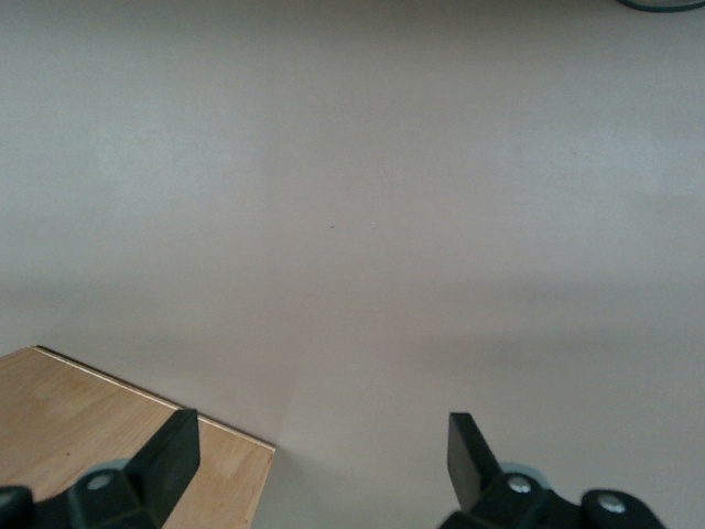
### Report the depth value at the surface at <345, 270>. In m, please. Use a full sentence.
The distance between the lens and the surface at <345, 270> is 0.572 metres.

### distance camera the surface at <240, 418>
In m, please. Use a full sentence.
From where the picture was taken, the surface at <240, 418> is about 0.643 metres away.

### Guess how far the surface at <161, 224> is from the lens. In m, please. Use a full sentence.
The range from the camera to the surface at <161, 224> is 0.574 metres.

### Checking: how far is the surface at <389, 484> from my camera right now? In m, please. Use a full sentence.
The scene depth at the surface at <389, 484> is 0.656 metres.

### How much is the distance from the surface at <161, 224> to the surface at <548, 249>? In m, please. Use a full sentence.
The Euclidean distance from the surface at <161, 224> to the surface at <548, 249> measures 0.499 metres.

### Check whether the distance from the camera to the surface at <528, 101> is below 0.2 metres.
No

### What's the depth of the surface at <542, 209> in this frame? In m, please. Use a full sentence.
The depth of the surface at <542, 209> is 0.541 metres.

